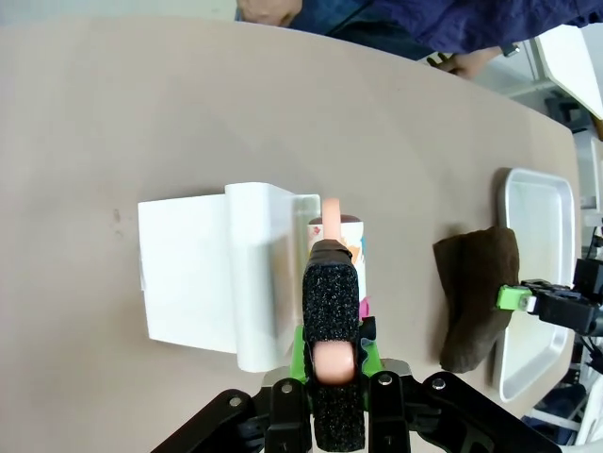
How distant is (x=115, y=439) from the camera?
23.0 cm

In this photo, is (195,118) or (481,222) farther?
(481,222)

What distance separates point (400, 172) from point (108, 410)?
0.36 meters

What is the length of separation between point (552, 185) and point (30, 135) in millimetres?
720

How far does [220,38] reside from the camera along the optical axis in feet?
0.85

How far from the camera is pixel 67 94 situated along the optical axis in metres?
0.21

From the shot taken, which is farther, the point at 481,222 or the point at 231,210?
the point at 481,222

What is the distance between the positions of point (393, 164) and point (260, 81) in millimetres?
157

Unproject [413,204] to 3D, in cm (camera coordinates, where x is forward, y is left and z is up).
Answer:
(35.3, -11.9, 2.9)

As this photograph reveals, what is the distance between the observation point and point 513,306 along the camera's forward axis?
305 millimetres

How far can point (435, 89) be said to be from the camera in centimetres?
36.6

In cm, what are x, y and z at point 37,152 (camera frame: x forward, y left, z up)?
(20.2, 20.3, 6.0)

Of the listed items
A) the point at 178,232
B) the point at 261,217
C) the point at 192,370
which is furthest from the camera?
the point at 192,370

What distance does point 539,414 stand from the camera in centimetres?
137.1

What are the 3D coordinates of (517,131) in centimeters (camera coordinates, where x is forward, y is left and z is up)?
(44.9, -34.0, 15.7)

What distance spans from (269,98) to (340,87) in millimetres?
76

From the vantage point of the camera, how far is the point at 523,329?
0.47 m

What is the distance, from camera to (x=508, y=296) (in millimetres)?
305

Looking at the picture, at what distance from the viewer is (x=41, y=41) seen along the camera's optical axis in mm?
192

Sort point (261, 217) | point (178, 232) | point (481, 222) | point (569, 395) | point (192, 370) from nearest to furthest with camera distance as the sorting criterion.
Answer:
point (261, 217) < point (178, 232) < point (192, 370) < point (481, 222) < point (569, 395)

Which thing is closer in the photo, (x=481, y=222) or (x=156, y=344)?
(x=156, y=344)

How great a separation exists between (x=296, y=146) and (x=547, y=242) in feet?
1.61

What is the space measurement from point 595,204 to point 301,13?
5.411 ft
